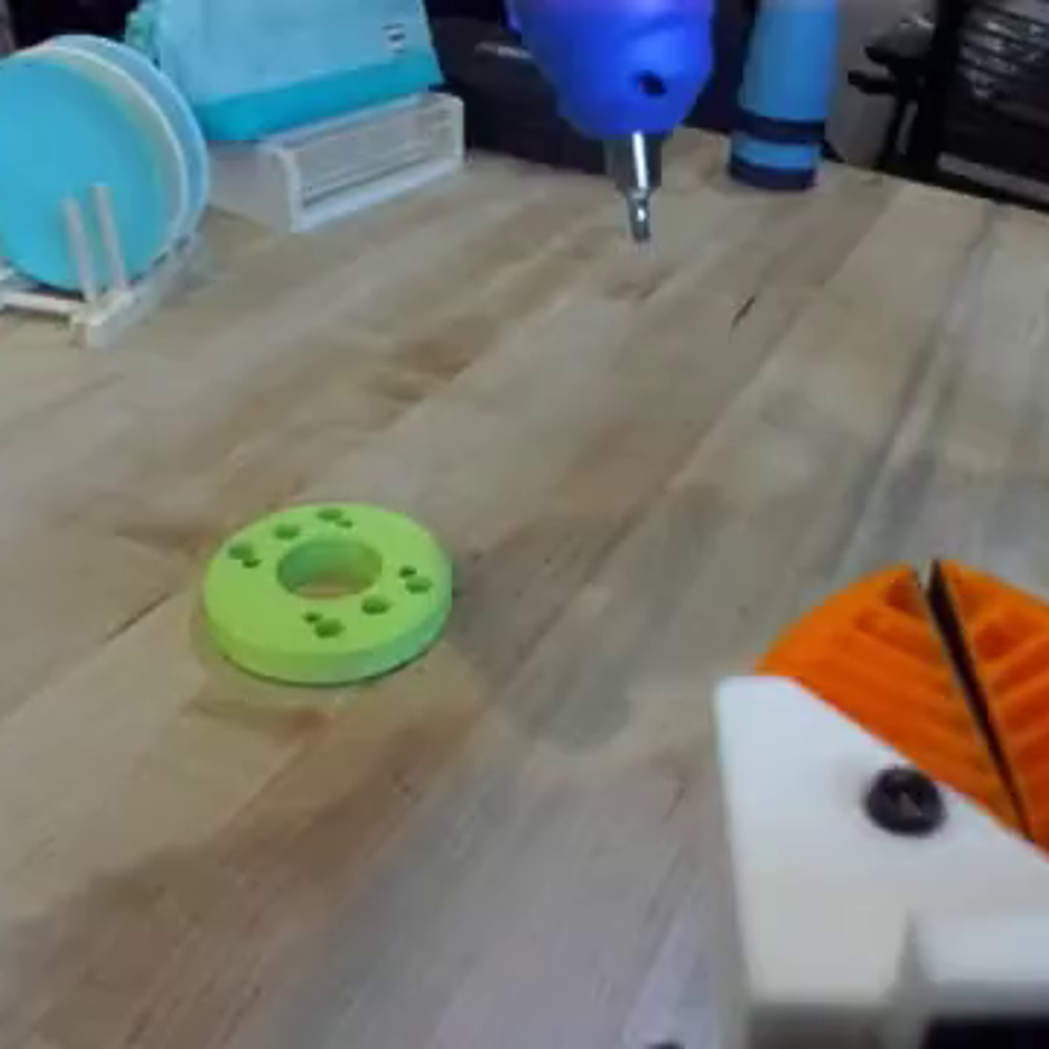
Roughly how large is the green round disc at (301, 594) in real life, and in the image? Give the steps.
Real span ≈ 8.6 cm
Edges: (205, 594), (450, 594)
Span in the image = 450 - 205 = 245 px
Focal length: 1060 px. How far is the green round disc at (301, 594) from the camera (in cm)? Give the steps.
Distance from the camera = focal length * real span / span in the image = 1060 * 8.6 / 245 = 37.2 cm
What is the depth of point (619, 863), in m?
0.33
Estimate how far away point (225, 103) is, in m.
0.64
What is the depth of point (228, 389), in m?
0.53
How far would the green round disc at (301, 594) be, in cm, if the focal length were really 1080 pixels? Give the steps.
Distance from the camera = focal length * real span / span in the image = 1080 * 8.6 / 245 = 37.9 cm
